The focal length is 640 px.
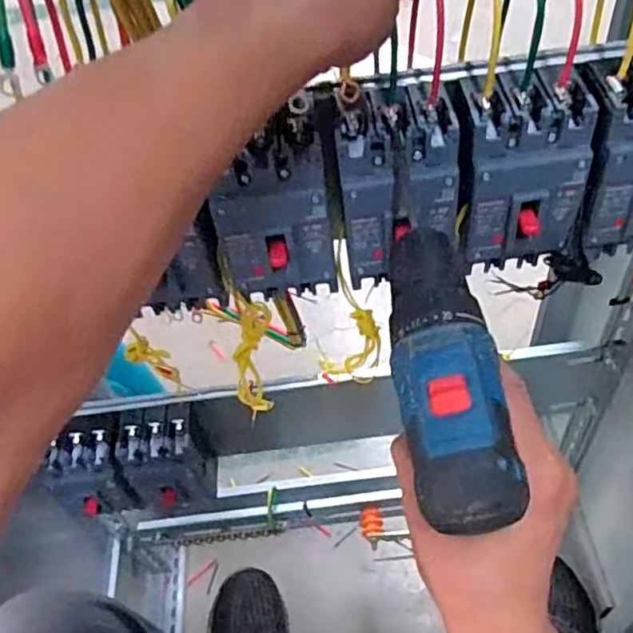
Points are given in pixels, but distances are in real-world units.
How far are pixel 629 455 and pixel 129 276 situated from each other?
705 millimetres

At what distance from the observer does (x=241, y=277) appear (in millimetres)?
453

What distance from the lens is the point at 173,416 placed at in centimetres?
67.4

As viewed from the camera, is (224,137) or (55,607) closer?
(224,137)

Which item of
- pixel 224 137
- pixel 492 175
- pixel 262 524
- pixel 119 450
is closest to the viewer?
pixel 224 137

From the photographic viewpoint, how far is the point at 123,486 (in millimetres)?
683

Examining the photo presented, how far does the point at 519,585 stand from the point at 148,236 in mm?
227

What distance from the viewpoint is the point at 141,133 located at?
8.53 inches

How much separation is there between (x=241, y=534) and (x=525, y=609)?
2.315ft

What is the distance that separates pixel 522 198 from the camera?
0.419 meters

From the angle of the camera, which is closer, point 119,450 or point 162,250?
point 162,250

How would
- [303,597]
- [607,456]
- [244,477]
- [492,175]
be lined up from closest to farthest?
[492,175], [607,456], [303,597], [244,477]

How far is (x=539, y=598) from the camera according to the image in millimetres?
298

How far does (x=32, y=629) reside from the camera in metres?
0.424

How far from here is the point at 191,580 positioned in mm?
1165

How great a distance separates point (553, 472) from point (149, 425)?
47.7 cm

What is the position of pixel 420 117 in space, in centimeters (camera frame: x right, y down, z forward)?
(6.6, -12.6, 41.2)

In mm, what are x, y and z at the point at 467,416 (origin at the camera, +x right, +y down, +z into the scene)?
(64, 42, 265)

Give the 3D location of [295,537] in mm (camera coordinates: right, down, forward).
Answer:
(-38, 408, 1156)

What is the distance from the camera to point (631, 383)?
715mm

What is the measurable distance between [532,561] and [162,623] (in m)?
1.002

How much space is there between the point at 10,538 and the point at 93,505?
4.82 inches

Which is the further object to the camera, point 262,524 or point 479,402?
point 262,524
